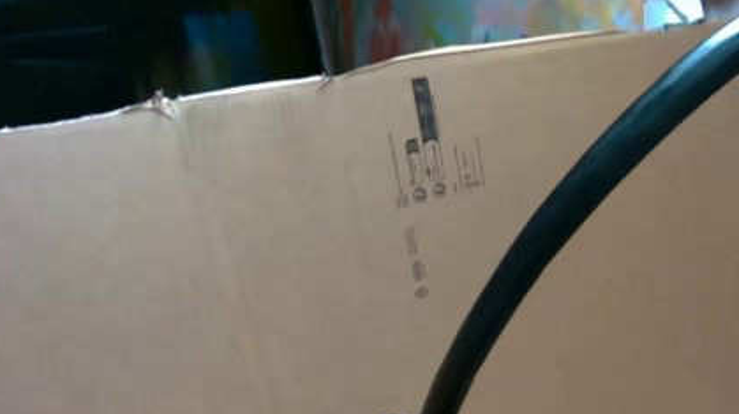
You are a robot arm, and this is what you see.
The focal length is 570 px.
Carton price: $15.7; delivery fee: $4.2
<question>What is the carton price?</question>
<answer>It's $15.7.</answer>
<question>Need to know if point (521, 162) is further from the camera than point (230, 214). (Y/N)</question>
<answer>Y</answer>
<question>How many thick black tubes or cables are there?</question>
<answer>There is one thick black tube or cable.</answer>
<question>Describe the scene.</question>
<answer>A large brown cardboard panel with small dark printing fills most of the view, and its top edge is a bit torn. A thick, dark tube or cable passes in front of it on the right. Behind the panel, there is a dark area on the left and a blurry multicoloured surface towards the right.</answer>
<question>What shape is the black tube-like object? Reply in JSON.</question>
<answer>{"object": "black tube-like object", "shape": "curved"}</answer>
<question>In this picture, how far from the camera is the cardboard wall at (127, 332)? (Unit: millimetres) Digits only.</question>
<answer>472</answer>
